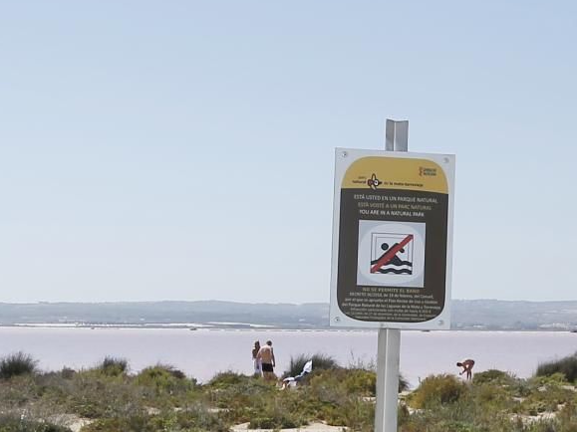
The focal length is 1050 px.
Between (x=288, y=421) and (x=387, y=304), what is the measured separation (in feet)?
42.3

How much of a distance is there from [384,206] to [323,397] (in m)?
16.2

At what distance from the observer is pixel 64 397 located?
2222 cm

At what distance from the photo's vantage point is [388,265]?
21.3 ft

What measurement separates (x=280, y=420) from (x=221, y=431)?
76.7 inches

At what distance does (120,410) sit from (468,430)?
20.5 ft

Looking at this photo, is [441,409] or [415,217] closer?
[415,217]

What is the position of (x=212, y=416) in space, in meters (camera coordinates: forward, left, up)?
(18.22, 1.30, -3.46)

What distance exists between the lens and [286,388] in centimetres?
2532

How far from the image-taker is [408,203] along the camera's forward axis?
654 cm

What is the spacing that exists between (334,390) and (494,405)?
13.4 feet

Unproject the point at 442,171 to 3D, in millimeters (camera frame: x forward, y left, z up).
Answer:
(6555, -966, 278)

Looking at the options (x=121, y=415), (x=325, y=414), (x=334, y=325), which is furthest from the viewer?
(x=325, y=414)

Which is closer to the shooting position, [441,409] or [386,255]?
[386,255]

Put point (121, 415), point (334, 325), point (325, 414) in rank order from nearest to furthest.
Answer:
point (334, 325) → point (121, 415) → point (325, 414)

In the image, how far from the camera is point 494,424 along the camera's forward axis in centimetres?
1561

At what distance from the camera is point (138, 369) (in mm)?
41394

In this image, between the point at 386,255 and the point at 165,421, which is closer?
the point at 386,255

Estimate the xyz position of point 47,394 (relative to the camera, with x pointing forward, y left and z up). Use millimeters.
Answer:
(22356, 5019, -3738)

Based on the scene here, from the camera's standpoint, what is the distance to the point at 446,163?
6.56 metres

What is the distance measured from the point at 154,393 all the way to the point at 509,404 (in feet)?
26.3

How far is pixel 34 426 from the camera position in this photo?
15621mm

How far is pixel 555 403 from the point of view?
2251 centimetres
